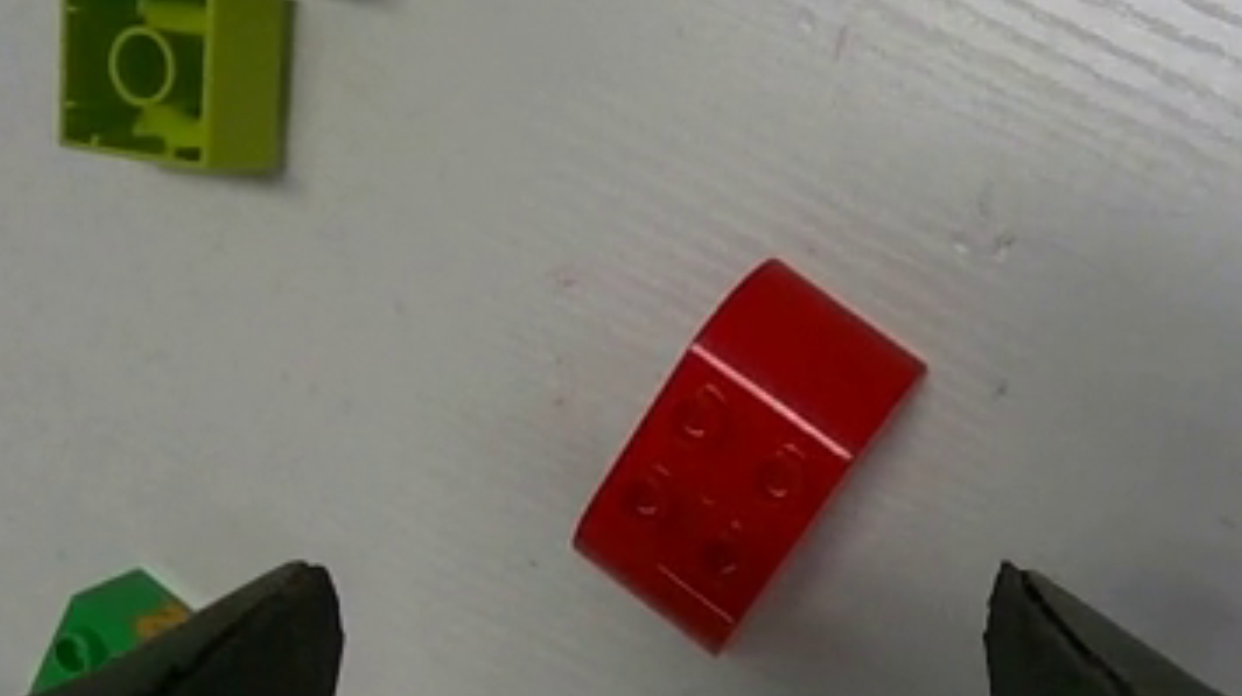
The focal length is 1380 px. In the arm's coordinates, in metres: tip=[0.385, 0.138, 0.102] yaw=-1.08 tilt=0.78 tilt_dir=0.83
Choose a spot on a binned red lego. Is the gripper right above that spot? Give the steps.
Binned red lego: pixel (792, 382)
Going straight down, the gripper lands at: (815, 485)
Offset right in the picture ≈ -0.004 m
Offset up in the picture ≈ 0.016 m
Picture right, in the arm's axes = (cos(yaw), sin(yaw)) = (cos(-1.08), sin(-1.08)) = (0.471, -0.882)
Picture up, in the arm's axes = (-sin(yaw), cos(yaw)) = (0.882, 0.471)
Move = offset right × picture right + offset up × picture up = -0.004 × (0.471, -0.882) + 0.016 × (0.882, 0.471) = (0.012, 0.011) m
New position = tip + move = (0.385, 0.138) + (0.012, 0.011) = (0.397, 0.149) m
Length of the move = √(0.012² + 0.011²) = 0.016 m
Lined up (within 0.02 m)? 0.016 < 0.02, so yes
